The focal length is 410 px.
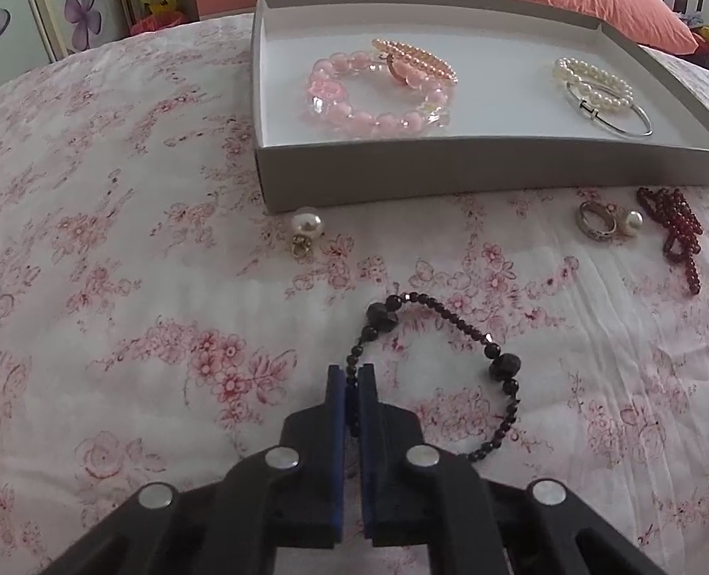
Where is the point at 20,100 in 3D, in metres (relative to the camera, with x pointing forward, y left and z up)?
(0.239, 0.294, 0.163)

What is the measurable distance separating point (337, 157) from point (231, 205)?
5.4 cm

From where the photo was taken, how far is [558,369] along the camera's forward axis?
0.432 feet

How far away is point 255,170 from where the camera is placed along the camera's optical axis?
180 millimetres

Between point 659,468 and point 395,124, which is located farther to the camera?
point 395,124

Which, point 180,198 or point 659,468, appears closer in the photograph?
point 659,468

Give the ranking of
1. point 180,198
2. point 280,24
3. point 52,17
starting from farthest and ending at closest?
1. point 52,17
2. point 280,24
3. point 180,198

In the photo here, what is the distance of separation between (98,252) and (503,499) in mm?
174

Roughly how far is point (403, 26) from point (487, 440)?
0.966 feet

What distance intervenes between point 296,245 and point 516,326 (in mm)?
88

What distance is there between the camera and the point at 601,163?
0.544ft

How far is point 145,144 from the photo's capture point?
0.191 metres

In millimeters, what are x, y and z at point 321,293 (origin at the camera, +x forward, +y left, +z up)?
(146, 12, -2)

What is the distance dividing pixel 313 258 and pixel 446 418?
0.251 feet

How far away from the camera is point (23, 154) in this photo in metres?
0.194

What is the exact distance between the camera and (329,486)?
68 mm

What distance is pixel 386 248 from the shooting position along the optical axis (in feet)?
0.517

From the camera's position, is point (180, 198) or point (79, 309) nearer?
point (79, 309)

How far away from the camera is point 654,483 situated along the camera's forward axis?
106mm

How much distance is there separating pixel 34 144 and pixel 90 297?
0.523 feet

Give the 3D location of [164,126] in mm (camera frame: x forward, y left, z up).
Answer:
(200, 107, 91)

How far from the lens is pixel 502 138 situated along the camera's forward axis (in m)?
0.145

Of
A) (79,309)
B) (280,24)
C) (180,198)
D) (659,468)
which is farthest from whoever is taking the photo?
(280,24)
